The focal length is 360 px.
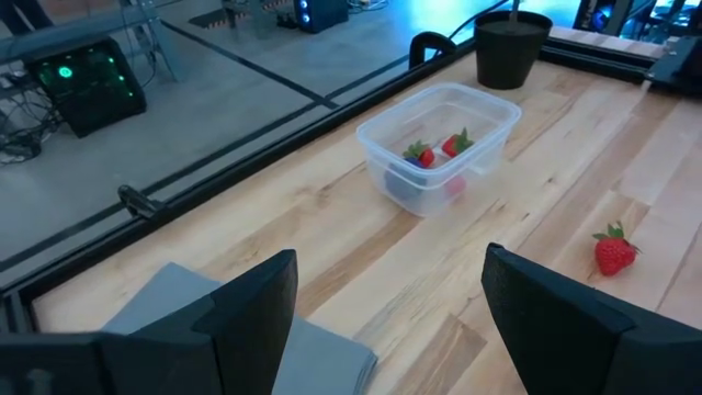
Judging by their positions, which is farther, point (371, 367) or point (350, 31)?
point (350, 31)

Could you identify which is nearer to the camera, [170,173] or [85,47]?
[170,173]

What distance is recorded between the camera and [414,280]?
35.3cm

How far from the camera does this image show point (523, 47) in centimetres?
55.3

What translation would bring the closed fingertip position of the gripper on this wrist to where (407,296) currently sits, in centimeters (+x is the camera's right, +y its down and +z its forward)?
(4.1, 7.3, 23.2)

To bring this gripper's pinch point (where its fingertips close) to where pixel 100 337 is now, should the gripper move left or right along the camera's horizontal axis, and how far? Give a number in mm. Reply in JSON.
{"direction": "left", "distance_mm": 37}

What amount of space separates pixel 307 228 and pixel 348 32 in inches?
132.93

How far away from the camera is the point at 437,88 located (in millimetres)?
456

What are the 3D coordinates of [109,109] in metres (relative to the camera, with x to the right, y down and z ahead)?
(-1.638, -0.614, 2.348)

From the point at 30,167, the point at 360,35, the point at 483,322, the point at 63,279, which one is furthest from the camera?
the point at 360,35

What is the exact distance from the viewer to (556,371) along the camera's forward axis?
7.2 cm

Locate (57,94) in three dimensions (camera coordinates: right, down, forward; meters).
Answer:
(-1.798, -0.643, 2.128)

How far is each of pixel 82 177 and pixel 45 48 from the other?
77.1cm

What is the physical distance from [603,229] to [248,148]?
1.967 meters

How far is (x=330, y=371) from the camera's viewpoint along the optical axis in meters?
0.281

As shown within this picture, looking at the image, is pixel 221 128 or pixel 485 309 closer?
pixel 485 309

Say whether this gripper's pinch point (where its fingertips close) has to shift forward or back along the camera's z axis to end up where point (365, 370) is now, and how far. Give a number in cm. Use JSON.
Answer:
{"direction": "forward", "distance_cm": 17.1}

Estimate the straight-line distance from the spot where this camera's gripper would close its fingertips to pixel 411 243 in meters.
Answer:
0.284

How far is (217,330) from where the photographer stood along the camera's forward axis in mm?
60

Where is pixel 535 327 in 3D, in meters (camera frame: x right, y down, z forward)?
(0.040, 0.028, 0.078)

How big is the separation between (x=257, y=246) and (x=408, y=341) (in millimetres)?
194

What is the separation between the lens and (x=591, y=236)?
375mm

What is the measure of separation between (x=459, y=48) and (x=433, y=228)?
47.5 centimetres

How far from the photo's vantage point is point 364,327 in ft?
1.054

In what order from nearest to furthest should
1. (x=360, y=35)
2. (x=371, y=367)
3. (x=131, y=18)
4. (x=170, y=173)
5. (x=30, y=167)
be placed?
1. (x=371, y=367)
2. (x=170, y=173)
3. (x=30, y=167)
4. (x=131, y=18)
5. (x=360, y=35)

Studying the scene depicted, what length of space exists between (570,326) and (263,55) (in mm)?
3418

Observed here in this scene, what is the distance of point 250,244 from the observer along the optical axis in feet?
1.320
